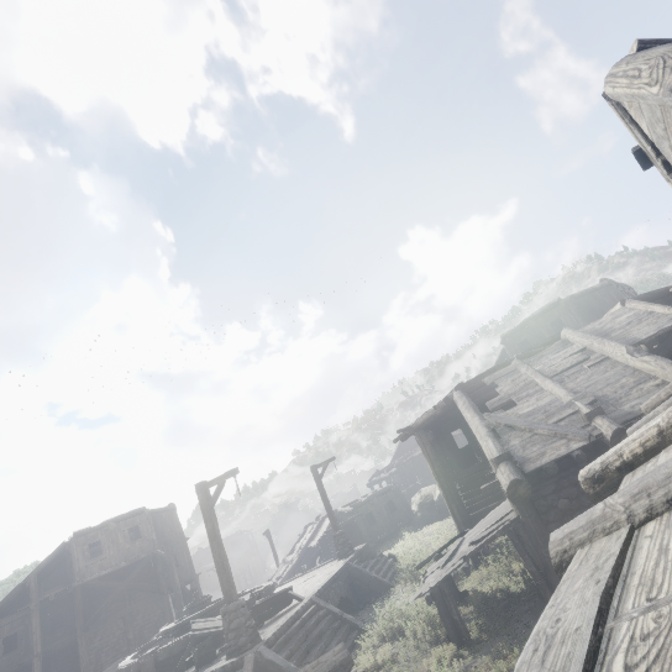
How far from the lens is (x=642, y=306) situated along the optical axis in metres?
13.1

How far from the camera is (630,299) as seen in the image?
548 inches

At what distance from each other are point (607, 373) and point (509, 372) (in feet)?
11.9

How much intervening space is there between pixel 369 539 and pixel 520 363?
22.6 meters

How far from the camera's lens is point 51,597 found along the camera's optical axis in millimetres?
27312

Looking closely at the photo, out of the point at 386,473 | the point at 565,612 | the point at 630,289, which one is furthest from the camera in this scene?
the point at 386,473

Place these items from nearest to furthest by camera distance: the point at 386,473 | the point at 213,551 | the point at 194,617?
the point at 213,551 < the point at 194,617 < the point at 386,473

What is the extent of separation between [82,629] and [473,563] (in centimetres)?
2709

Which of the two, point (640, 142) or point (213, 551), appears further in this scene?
point (213, 551)

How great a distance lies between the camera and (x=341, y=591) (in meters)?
16.5

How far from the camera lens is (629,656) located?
4.56 ft

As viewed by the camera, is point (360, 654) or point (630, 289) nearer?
point (360, 654)

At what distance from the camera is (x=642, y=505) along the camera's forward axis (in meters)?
2.38

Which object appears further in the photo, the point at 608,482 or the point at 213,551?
the point at 213,551

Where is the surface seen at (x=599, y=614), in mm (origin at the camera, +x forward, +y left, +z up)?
(1703, -1131, -1183)

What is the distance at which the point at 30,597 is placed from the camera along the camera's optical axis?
27258 mm

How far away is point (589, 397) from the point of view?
10.2 m

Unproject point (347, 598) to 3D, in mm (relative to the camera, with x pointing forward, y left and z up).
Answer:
(16688, -546, -10618)

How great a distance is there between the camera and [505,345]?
25800 mm

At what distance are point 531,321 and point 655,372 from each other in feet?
51.2

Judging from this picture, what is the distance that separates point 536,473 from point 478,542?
2.24 m

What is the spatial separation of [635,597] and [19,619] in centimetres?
3877

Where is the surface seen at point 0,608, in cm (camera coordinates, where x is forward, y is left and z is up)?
(2808, 2191, -1778)
